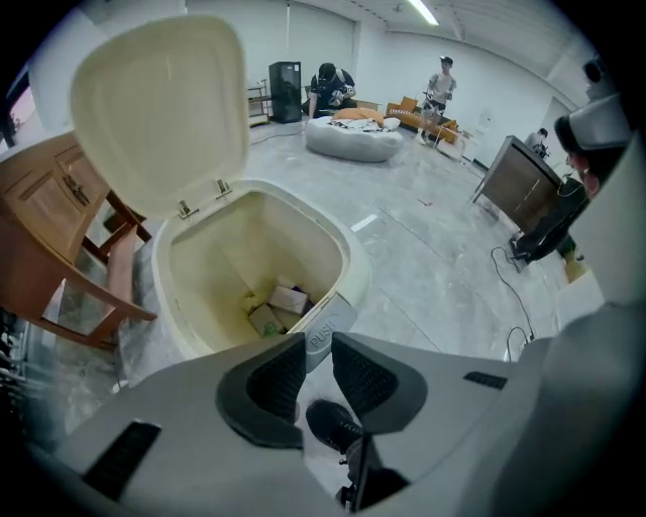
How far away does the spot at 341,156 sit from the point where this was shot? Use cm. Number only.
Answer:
116.2
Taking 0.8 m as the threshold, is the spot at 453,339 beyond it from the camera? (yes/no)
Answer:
no
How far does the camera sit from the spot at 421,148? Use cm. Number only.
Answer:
181.1
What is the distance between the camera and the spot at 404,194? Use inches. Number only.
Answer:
37.2
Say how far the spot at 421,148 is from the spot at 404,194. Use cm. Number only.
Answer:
183.0
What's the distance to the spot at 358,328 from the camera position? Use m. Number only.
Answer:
0.478
